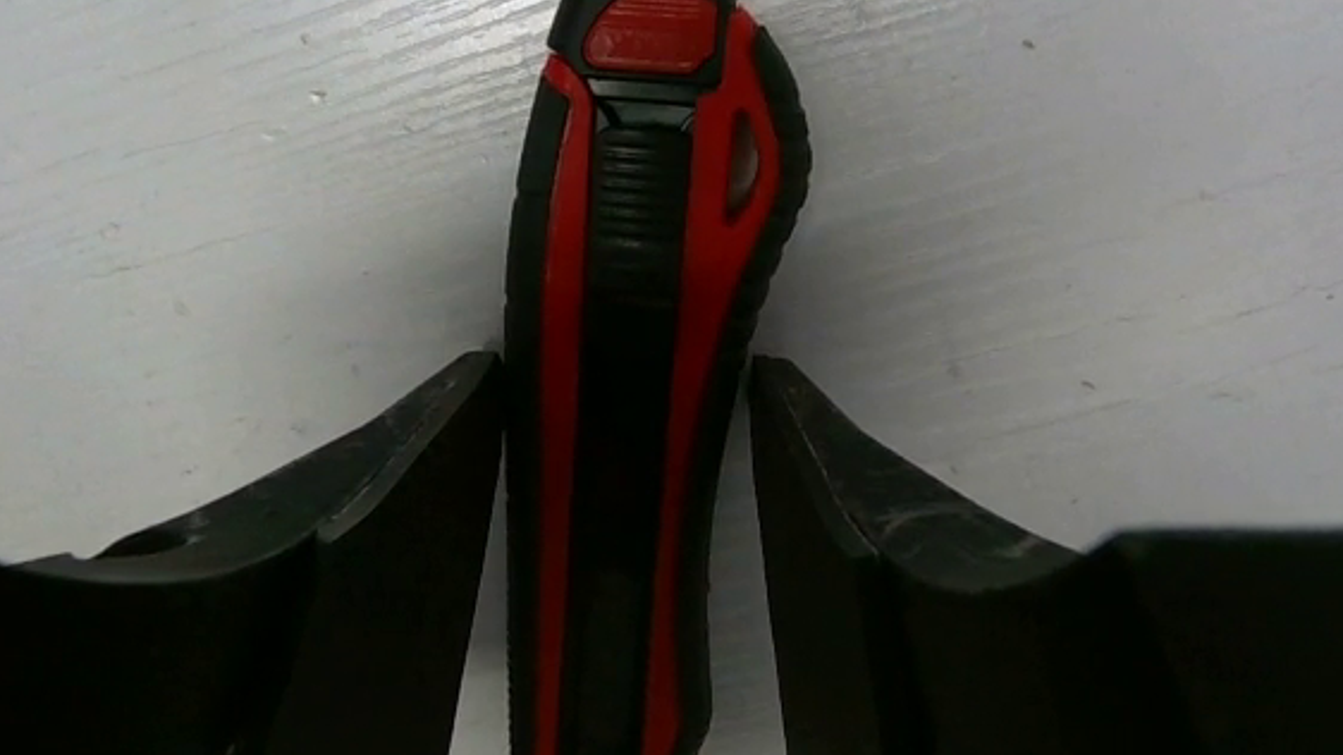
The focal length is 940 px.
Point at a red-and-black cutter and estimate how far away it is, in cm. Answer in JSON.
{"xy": [665, 158], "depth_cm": 12.6}
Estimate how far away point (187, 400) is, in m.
0.155
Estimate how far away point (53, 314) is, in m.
0.153
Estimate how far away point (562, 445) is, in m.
0.137
